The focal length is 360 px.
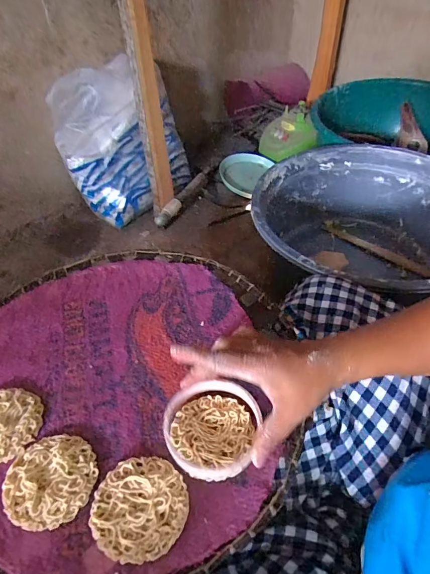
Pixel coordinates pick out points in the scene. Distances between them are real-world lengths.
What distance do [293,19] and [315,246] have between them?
2.583 feet

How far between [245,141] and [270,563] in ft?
3.411

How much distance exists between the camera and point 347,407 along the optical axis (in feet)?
1.320

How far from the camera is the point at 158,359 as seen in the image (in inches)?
15.88

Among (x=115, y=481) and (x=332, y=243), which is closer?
(x=115, y=481)

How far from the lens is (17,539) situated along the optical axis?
0.949ft

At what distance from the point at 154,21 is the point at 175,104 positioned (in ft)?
0.632

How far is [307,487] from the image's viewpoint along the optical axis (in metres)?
0.403

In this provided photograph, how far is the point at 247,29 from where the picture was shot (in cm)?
112.7

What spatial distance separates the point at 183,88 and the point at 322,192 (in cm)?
50.0

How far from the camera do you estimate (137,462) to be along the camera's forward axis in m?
0.324

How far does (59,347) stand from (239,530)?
0.268m

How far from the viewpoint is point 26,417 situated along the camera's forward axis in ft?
1.163

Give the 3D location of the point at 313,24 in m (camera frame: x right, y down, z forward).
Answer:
(0.295, -0.789, 1.091)

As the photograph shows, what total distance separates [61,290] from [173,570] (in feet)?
1.099

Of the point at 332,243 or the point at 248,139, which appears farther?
the point at 248,139

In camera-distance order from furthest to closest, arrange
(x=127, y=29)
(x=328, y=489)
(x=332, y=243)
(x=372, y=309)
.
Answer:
(x=332, y=243) > (x=127, y=29) > (x=372, y=309) > (x=328, y=489)

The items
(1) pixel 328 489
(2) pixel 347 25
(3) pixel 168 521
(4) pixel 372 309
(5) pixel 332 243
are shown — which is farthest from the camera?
(2) pixel 347 25

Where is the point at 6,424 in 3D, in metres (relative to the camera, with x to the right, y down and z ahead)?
(-0.199, 0.132, 0.347)

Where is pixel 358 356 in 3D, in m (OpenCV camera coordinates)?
(0.123, 0.059, 0.311)

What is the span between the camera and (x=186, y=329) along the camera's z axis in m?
0.428

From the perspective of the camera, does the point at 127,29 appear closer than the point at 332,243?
Yes

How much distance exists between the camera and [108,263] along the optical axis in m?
0.499
